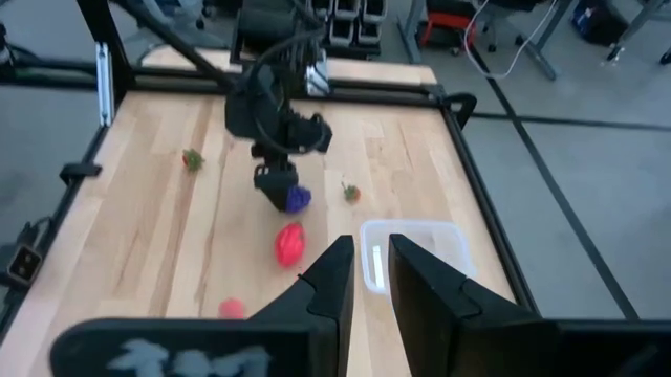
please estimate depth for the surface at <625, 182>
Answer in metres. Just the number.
2.120
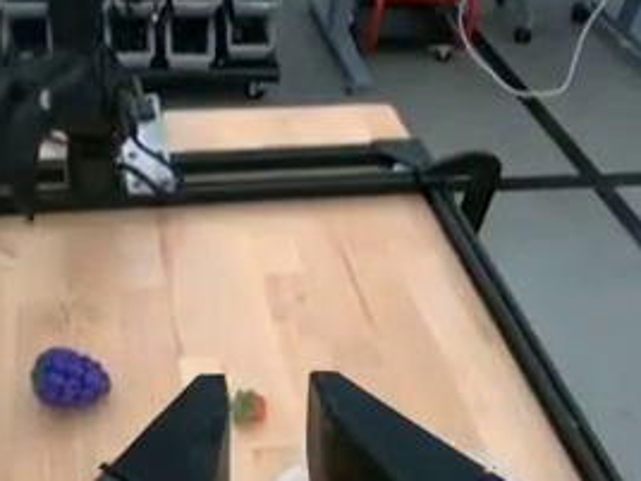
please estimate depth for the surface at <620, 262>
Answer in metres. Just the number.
2.310
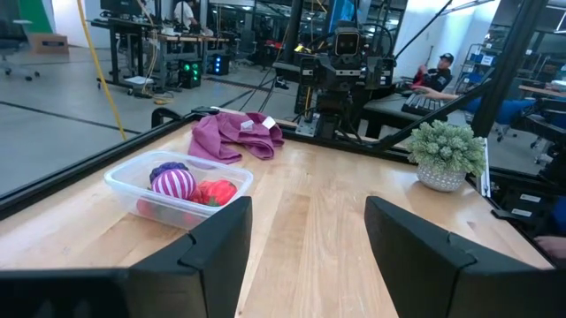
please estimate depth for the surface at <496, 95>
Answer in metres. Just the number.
0.671
